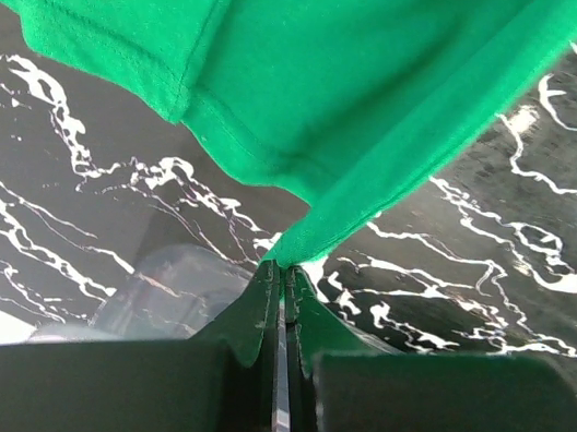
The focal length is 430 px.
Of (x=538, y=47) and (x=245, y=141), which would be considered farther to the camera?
(x=245, y=141)

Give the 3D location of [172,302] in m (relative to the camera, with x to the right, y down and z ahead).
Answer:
(-0.063, 0.047, 0.229)

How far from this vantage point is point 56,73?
19.2 centimetres

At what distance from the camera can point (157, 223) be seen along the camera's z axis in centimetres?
24.2

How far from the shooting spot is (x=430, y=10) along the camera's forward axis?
0.467 feet

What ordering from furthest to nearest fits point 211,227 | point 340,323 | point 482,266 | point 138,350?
point 211,227 → point 482,266 → point 340,323 → point 138,350

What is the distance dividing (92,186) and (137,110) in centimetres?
6.3

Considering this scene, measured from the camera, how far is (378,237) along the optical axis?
0.697 feet

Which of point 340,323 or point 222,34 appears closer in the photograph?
point 340,323

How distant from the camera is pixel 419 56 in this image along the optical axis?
0.152 m

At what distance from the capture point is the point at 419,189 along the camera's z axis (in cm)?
18.9

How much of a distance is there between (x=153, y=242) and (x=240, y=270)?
2.16 inches

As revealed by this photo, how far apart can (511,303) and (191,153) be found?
0.594 feet

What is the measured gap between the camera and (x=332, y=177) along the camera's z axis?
7.24 inches

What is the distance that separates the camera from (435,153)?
6.13 inches

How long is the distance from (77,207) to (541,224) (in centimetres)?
24.4

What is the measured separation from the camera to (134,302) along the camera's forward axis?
221 millimetres

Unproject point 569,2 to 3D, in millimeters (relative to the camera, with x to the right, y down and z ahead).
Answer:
(84, -64, 126)

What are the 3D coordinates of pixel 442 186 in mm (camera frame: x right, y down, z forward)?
(67, -13, 185)

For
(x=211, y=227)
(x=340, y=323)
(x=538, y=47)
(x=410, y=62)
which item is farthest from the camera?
(x=211, y=227)

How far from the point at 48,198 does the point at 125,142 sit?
7.7 centimetres

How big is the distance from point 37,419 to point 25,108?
221 millimetres
